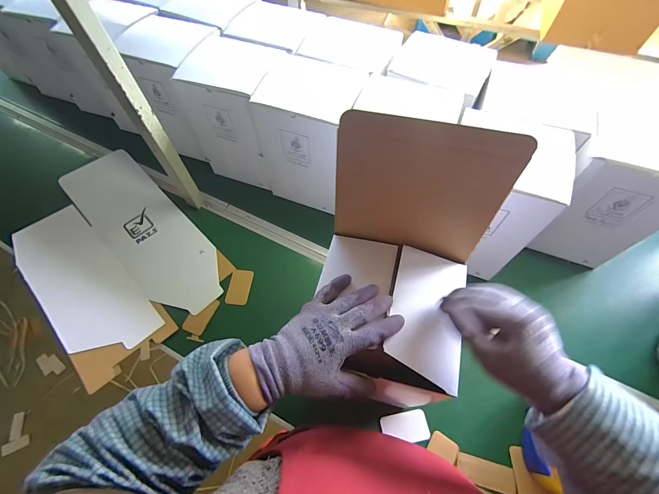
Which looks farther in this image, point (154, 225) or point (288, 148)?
point (154, 225)

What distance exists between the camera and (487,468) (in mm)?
545

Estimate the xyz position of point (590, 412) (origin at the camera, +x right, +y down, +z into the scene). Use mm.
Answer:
(220, 139, 261)

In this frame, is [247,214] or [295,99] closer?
[295,99]

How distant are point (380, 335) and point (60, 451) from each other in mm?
322

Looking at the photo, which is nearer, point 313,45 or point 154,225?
point 313,45

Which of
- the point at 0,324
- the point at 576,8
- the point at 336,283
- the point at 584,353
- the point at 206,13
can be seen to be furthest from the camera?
the point at 576,8

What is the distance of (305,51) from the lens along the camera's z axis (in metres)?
0.688

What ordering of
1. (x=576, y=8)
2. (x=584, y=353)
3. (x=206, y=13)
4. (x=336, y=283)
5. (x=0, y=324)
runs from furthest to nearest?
(x=576, y=8), (x=0, y=324), (x=206, y=13), (x=584, y=353), (x=336, y=283)

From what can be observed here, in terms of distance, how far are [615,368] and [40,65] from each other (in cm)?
170.5

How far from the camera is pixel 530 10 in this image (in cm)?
201.5

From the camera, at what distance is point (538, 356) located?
0.283 m

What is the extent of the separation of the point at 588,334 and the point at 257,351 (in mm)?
713

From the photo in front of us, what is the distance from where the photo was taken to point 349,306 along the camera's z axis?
37.3cm

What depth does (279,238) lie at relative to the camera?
0.788 m

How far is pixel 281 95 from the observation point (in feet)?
2.029

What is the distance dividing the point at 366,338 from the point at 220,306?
45.6 centimetres

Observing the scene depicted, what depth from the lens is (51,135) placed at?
953 millimetres

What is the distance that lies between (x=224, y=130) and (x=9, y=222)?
641 mm

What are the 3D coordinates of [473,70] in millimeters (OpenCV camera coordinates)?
(300, -366, 645)

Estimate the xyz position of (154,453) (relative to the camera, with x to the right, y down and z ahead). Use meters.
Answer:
(-0.159, 0.187, 0.282)

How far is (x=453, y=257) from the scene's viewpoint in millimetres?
424

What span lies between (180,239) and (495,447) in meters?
0.805
